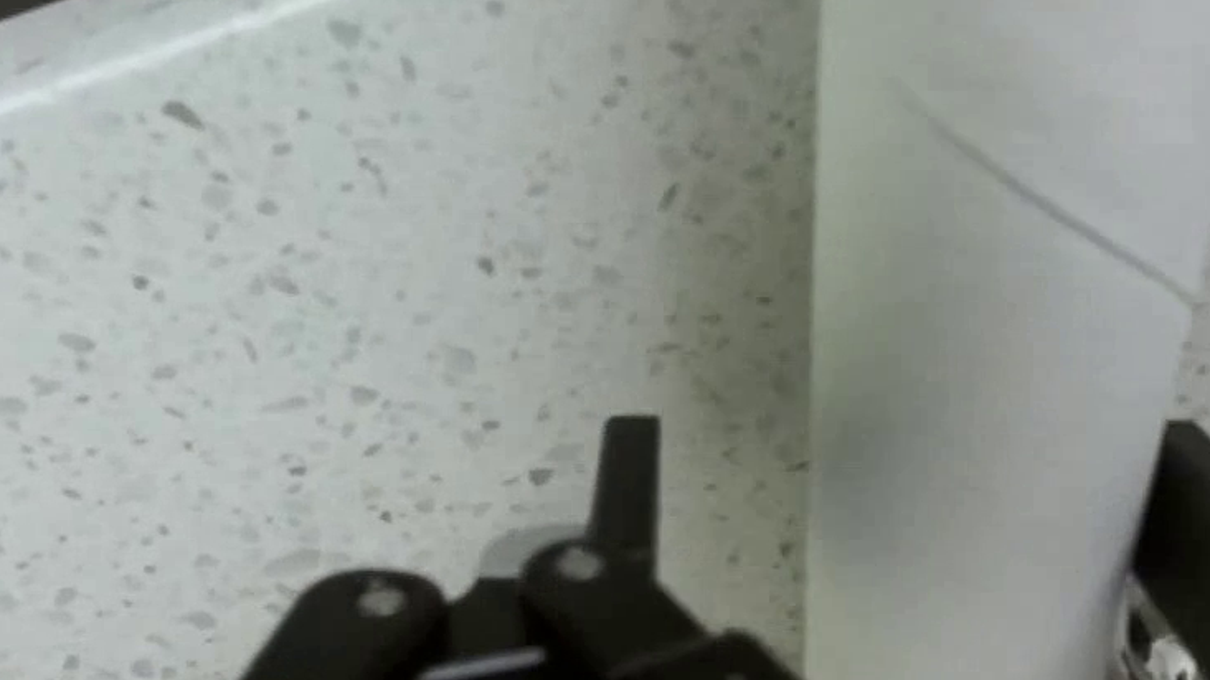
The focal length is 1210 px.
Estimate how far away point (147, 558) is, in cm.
18.5
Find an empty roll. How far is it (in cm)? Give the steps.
Pixel: (994, 375)
Endpoints: (813, 234), (1207, 255)
Span in the image = √((1207 − 813)² + (255 − 234)²) = 395 px
Real span ≈ 4.5 cm
Distance from the camera = focal length × real span ÷ span in the image = 1210 × 4.5 ÷ 395 = 13.8 cm
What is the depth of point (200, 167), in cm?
15.1
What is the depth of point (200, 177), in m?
0.152
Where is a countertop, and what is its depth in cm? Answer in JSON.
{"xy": [185, 441], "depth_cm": 17.4}
